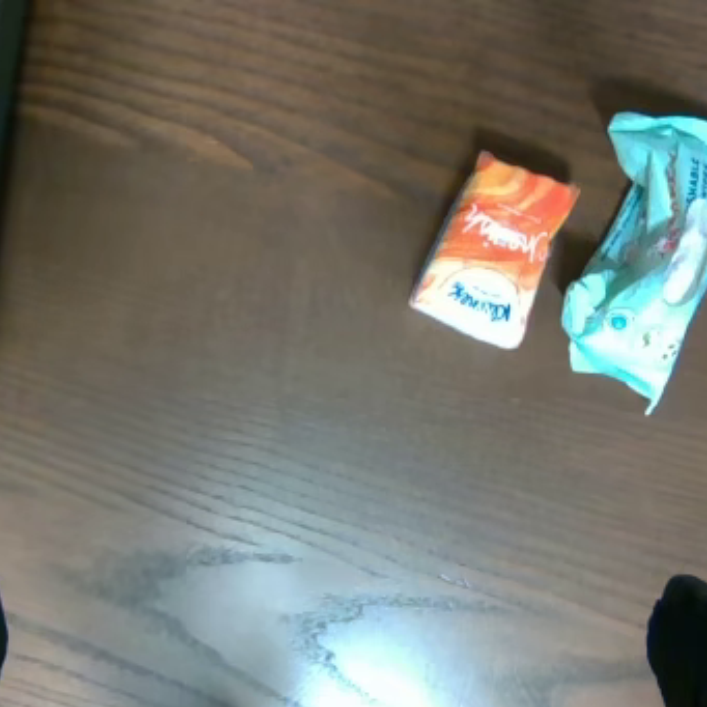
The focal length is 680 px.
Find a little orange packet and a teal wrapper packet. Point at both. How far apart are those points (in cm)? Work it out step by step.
Little orange packet: at (482, 270), depth: about 28.5 cm
Teal wrapper packet: at (699, 168), depth: about 27.1 cm
Offset in the image plane: about 9.4 cm
Depth offset = 28.5 - 27.1 = 1.4 cm
Distance = sqrt(offset in the image plane^2 + depth offset^2) = sqrt(9.4^2 + 1.4^2) = 9.5 cm
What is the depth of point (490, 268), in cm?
28.5
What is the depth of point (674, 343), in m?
0.277
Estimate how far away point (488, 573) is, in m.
0.321
